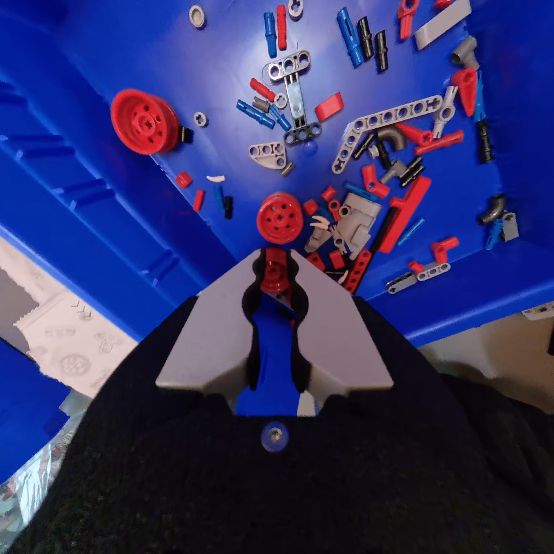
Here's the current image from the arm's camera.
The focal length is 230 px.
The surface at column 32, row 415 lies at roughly 0.264 metres from the camera.
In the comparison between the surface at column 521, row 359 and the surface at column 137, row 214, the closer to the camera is the surface at column 137, row 214.
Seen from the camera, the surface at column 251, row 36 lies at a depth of 0.125 metres.
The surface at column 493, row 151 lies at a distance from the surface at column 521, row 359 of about 0.212 metres.
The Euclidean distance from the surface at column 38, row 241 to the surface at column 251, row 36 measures 0.143 metres.
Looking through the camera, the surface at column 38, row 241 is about 0.087 metres away.
